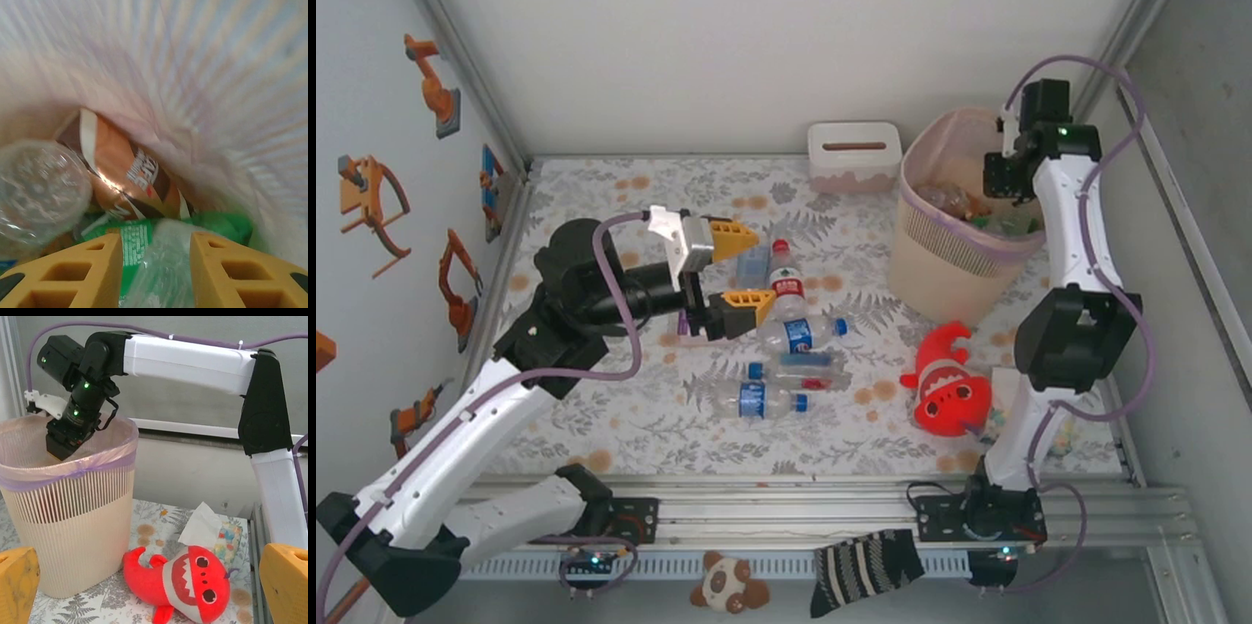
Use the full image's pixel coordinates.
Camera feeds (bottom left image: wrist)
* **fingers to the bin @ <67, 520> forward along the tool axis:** 280 millimeters
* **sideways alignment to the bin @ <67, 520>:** left: 127 millimeters
